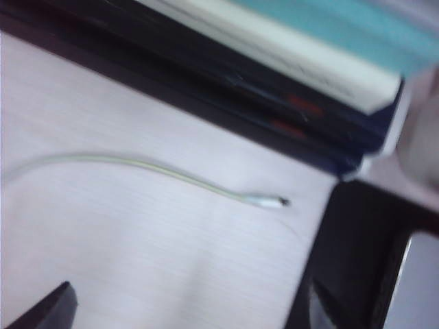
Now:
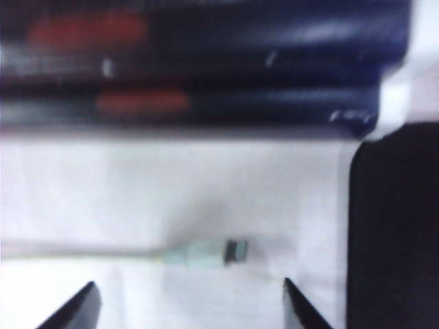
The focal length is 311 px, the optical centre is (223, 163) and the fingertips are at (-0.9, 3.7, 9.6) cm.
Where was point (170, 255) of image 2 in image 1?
[247, 198]
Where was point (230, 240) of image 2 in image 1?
[279, 199]
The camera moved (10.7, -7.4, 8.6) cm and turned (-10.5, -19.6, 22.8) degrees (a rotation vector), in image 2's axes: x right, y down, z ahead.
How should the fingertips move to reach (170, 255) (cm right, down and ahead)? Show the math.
Same point in image 1: (247, 198)
Lens distortion: small
With the camera's turn undone = (247, 198) rotated by (10.5, 19.6, -22.8) degrees = (360, 107)
Parallax in x = 360 − 170 = 190 px
Pixels from centre = 360 − 223 = 137 px
Depth = (focal length × move right − pixels from centre × move ahead) / parallax = (311 × 10.7 − 137 × 8.6) / 190 = (3327.7 − 1178.2) / 190 = 2149.5 / 190 = 11.3 cm
Right of the camera = (x − centre x) × depth / focal length = (170 − 223) × 11.3 / 311 = -1.9 cm
Down from the camera = (y − centre y) × depth / focal length = (255 − 163) × 11.3 / 311 = 3.3 cm
From the fingertips = (right, down, depth) − fingertips = (-1.9, 3.3, 11.3) − (-0.9, 3.7, 9.6) = (-1.0, -0.4, 1.7) cm
Between the fingers? no
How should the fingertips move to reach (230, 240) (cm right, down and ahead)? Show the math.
Same point in image 1: (279, 199)
Lens distortion: small
With the camera's turn undone = (279, 199) rotated by (10.5, 19.6, -22.8) degrees = (398, 93)
Parallax in x = 398 − 230 = 168 px
Pixels from centre = 398 − 223 = 175 px
Depth = (focal length × move right − pixels from centre × move ahead) / parallax = (311 × 10.7 − 175 × 8.6) / 168 = (3327.7 − 1505) / 168 = 1822.7 / 168 = 10.8 cm
Right of the camera = (x − centre x) × depth / focal length = (230 − 223) × 10.8 / 311 = 0.2 cm
Down from the camera = (y − centre y) × depth / focal length = (240 − 163) × 10.8 / 311 = 2.7 cm
From the fingertips = (right, down, depth) − fingertips = (0.2, 2.7, 10.8) − (-0.9, 3.7, 9.6) = (1.1, -1.0, 1.2) cm
Between the fingers? no
